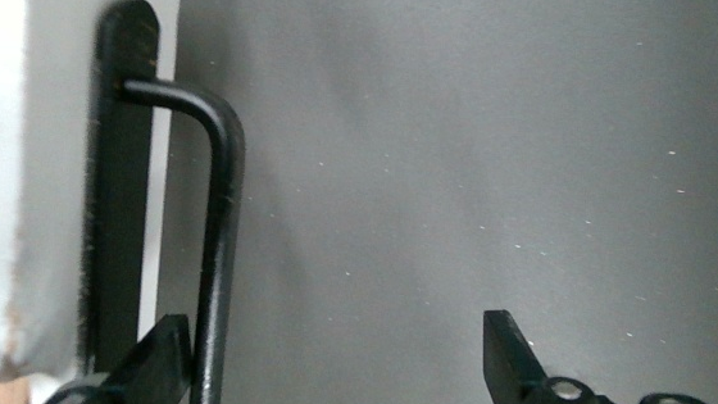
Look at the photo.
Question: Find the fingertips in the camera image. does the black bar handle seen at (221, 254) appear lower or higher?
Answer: Higher.

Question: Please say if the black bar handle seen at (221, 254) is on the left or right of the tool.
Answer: Left.

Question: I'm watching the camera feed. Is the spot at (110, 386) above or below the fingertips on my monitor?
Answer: Below.

